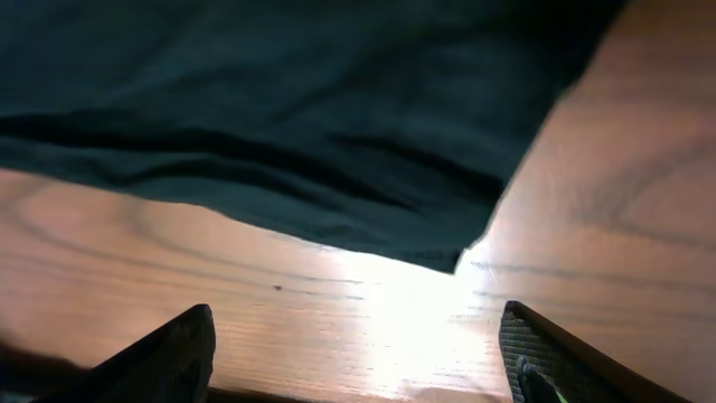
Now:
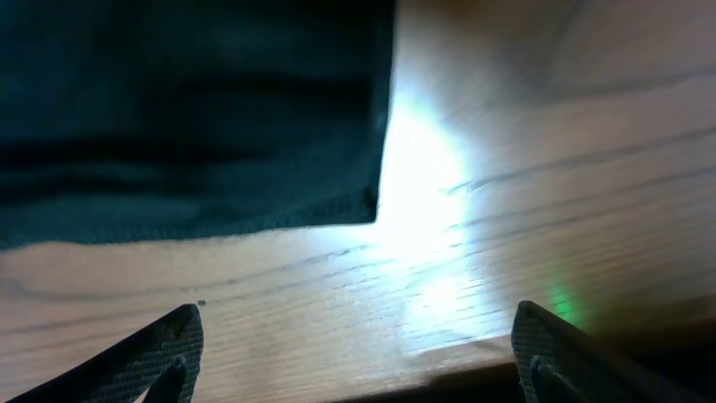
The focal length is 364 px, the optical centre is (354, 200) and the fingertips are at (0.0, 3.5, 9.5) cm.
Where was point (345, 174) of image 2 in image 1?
[453, 236]
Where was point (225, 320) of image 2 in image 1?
[288, 307]
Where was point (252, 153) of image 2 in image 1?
[399, 203]
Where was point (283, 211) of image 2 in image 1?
[395, 246]
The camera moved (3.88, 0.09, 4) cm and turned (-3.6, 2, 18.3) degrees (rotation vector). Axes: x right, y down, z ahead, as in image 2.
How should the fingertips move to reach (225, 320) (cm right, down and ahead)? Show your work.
Match in image 1: (288, 307)
Lens distortion: small
Corrected for the turn = (288, 307) rotated by (3.6, -2, -18.3) degrees = (309, 300)
Shift in x = 309 - 225 = 84 px
Pixels from centre = 309 - 354 = -45 px
Depth = (focal length * move right - pixels from centre * move ahead) / shift = (364 * 3.88 - (-45) * 4) / 84 = (1412.32 - (-180)) / 84 = 1592.32 / 84 = 19.0 cm
Right of the camera = (x - centre x) * depth / focal length = (225 - 354) * 19.0 / 364 = -6.7 cm
Down from the camera = (y - centre y) * depth / focal length = (320 - 200) * 19.0 / 364 = 6.3 cm
From the fingertips = (right, down, depth) - fingertips = (-6.7, 6.3, 19.0) - (0.0, 3.5, 9.5) = (-6.7, 2.8, 9.5) cm
Is that point where the fingertips would close? no
